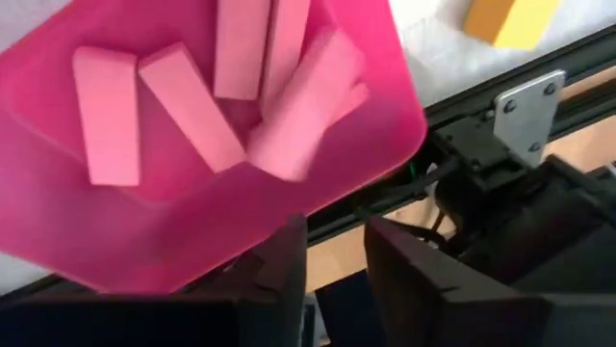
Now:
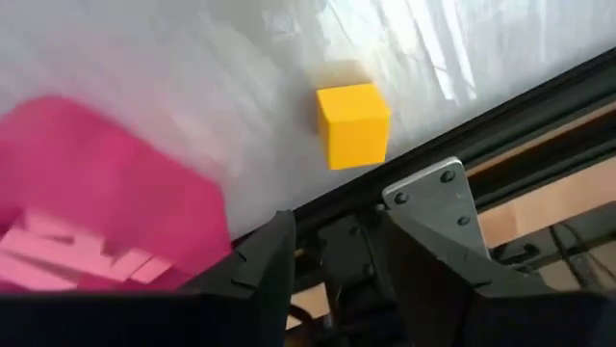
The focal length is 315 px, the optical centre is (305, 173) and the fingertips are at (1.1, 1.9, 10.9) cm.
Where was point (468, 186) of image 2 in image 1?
[555, 106]
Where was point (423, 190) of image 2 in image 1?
[528, 100]
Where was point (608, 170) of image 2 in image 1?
out of view
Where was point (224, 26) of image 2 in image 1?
out of view
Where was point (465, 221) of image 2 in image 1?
[536, 147]
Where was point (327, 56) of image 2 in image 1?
out of view
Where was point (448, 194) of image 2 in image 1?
[541, 110]
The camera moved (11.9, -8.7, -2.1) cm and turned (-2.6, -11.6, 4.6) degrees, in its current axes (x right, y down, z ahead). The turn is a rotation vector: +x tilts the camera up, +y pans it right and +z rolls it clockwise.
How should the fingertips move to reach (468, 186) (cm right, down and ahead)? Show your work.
In image 1: (555, 106)
Lens distortion: small
With the camera's turn undone = (555, 106) rotated by (2.6, 11.6, -4.6) degrees = (677, 47)
Shift in x = 677 − 468 = 209 px
Pixels from centre = 677 − 305 = 372 px
Depth = (focal length × move right − pixels from centre × move ahead) ÷ shift = (315 × 11.9 − 372 × (-2.1)) ÷ 209 = (3748.5 − (-781.2)) ÷ 209 = 4529.7 ÷ 209 = 21.7 cm
Right of the camera = (x − centre x) × depth ÷ focal length = (468 − 305) × 21.7 ÷ 315 = 11.2 cm
Down from the camera = (y − centre y) × depth ÷ focal length = (186 − 173) × 21.7 ÷ 315 = 0.9 cm
From the fingertips = (right, down, depth) − fingertips = (11.2, 0.9, 21.7) − (1.1, 1.9, 10.9) = (10.1, -1.0, 10.8) cm
Between the fingers? no
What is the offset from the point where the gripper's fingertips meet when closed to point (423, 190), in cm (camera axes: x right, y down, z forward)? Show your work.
In image 1: (528, 100)
Lens distortion: small
With the camera's turn undone = (528, 100) rotated by (2.6, 11.6, -4.6) degrees = (637, 45)
Shift in x = 637 − 423 = 214 px
Pixels from centre = 637 − 305 = 332 px
Depth = (focal length × move right − pixels from centre × move ahead) ÷ shift = (315 × 11.9 − 332 × (-2.1)) ÷ 214 = (3748.5 − (-697.2)) ÷ 214 = 4445.7 ÷ 214 = 20.8 cm
Right of the camera = (x − centre x) × depth ÷ focal length = (423 − 305) × 20.8 ÷ 315 = 7.8 cm
Down from the camera = (y − centre y) × depth ÷ focal length = (190 − 173) × 20.8 ÷ 315 = 1.1 cm
From the fingertips = (right, down, depth) − fingertips = (7.8, 1.1, 20.8) − (1.1, 1.9, 10.9) = (6.7, -0.8, 9.9) cm
Between the fingers? no
